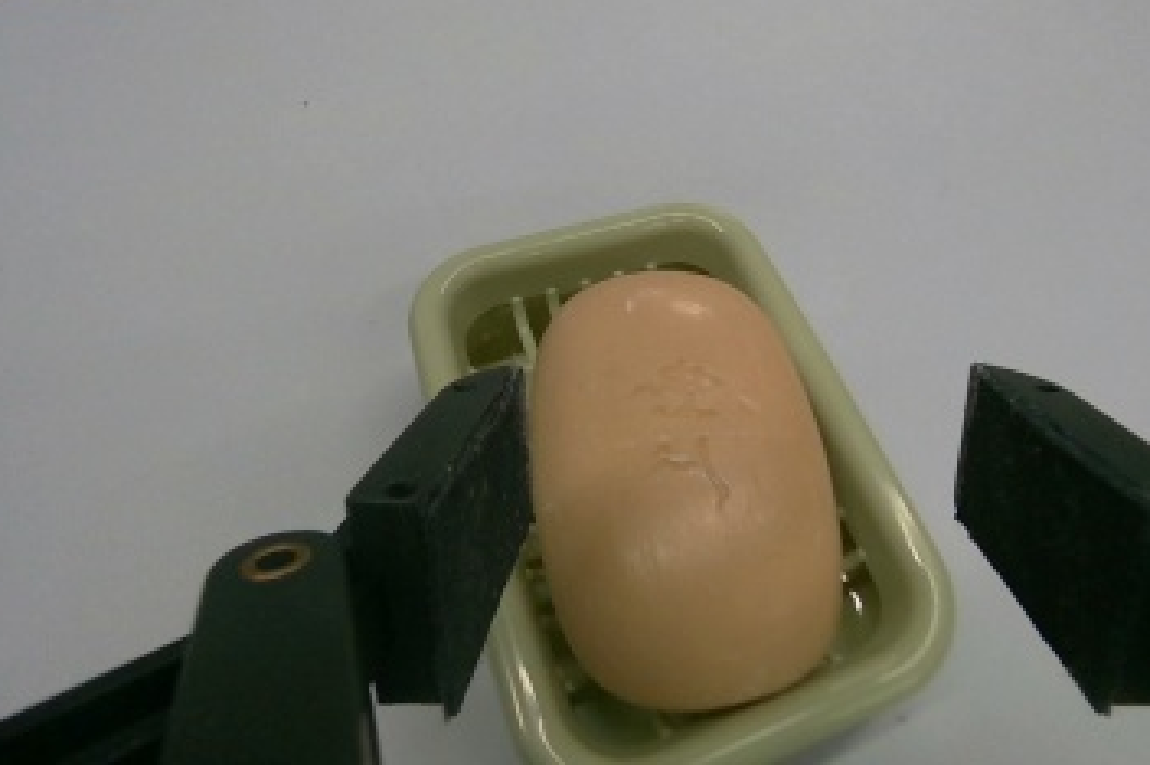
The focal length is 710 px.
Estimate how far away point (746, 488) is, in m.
0.120
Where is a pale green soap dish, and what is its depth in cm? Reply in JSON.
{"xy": [488, 299], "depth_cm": 17.0}
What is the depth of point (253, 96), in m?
0.235
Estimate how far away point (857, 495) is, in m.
0.148
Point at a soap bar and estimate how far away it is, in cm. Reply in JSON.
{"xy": [687, 511], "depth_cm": 11.7}
